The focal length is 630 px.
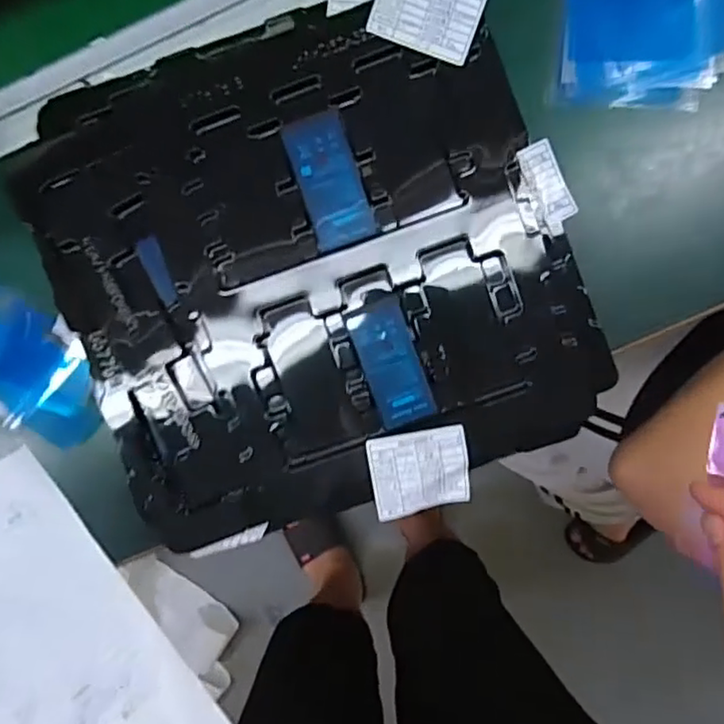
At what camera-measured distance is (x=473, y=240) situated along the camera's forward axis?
0.381 meters

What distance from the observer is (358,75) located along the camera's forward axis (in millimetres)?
373

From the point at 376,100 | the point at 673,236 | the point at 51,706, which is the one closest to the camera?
the point at 51,706

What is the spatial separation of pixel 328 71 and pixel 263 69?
38mm

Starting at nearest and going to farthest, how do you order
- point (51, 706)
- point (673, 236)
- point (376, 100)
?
1. point (51, 706)
2. point (376, 100)
3. point (673, 236)

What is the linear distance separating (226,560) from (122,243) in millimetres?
934

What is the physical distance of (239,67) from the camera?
0.375 meters

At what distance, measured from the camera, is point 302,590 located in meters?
1.191

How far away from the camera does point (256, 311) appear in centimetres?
38.9

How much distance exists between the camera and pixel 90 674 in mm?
302

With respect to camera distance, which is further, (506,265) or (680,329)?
(680,329)

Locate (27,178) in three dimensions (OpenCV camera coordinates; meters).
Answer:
(-0.214, -0.118, 0.406)

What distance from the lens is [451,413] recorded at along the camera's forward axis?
391mm

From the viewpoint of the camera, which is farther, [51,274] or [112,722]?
[51,274]

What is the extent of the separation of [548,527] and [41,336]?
988 millimetres

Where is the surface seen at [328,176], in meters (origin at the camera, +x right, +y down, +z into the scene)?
(-0.020, -0.110, 0.377)

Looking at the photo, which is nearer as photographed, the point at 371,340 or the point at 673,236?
the point at 371,340

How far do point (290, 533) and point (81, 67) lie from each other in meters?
0.887

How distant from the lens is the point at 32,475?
31.3cm

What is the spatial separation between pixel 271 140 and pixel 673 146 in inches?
10.74

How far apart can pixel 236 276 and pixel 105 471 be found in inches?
7.55

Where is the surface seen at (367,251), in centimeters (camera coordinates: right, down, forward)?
(0.4, -6.7, 38.4)

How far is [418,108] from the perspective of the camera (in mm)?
379
